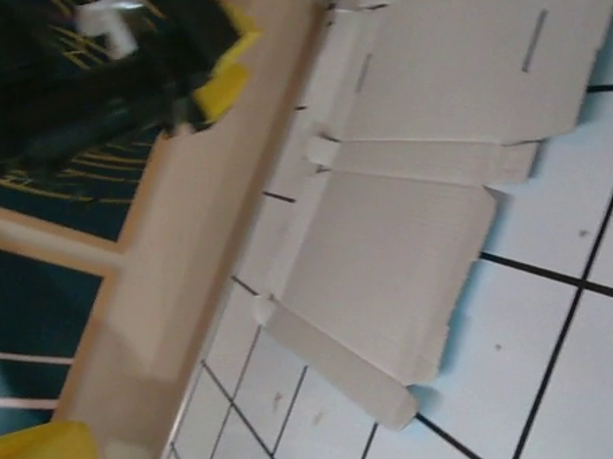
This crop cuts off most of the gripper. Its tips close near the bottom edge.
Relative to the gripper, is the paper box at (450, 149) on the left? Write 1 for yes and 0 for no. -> 0
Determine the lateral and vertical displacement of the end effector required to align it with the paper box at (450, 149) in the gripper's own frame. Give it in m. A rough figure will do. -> right by 0.07 metres / down by 0.03 metres
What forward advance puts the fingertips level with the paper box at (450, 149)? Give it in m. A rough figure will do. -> 0.28 metres
